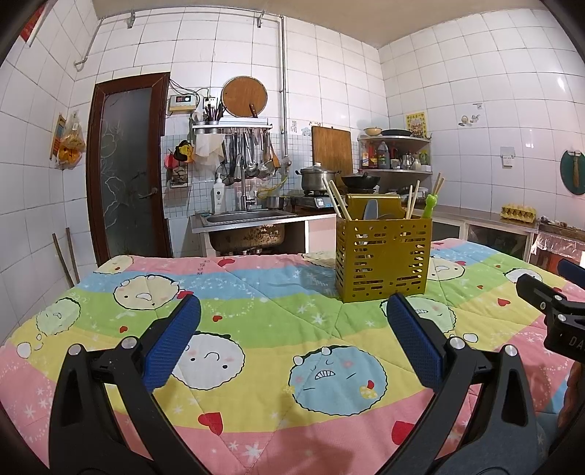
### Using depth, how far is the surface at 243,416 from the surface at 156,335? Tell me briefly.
About 13.5 centimeters, straight-line.

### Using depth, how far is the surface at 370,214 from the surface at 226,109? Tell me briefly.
About 153.8 centimeters, straight-line.

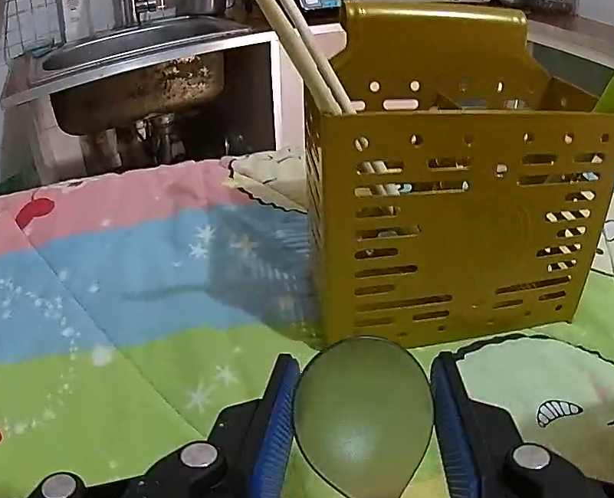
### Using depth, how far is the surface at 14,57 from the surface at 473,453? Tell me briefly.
About 156.0 centimeters, straight-line.

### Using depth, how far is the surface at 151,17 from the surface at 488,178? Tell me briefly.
About 139.9 centimeters, straight-line.

